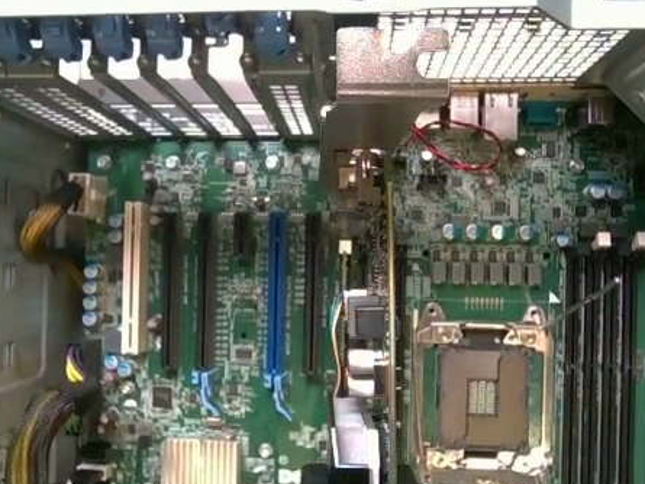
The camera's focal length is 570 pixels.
### Estimate how far from the lens the CPU socket at column 481, row 394 is. No need to be exact. Answer in a sentence.
The depth is 314 millimetres.

### Looking at this photo, what's the depth of the spot at column 457, row 239? No need to be exact. Tell me briefly.
321 millimetres, roughly.

### What's the camera's distance to the spot at column 48, row 252? No need to be exact. Answer in a sentence.
I'd estimate 294 millimetres.

### Is it the spot at column 131, row 458 or the spot at column 25, row 252 that's closer to the camera? Tell me briefly.
The spot at column 25, row 252, it seems.

### depth from camera for the spot at column 592, row 276
No need to be exact. Answer in a sentence.
It's 310 millimetres away.

### Say the depth of the spot at column 473, row 305. No need to be exact. Tell me briefly.
Depth: 318 millimetres.

### Distance of the spot at column 57, row 447 from the lens? No need to be exact. Answer in a sentence.
It's 299 millimetres away.

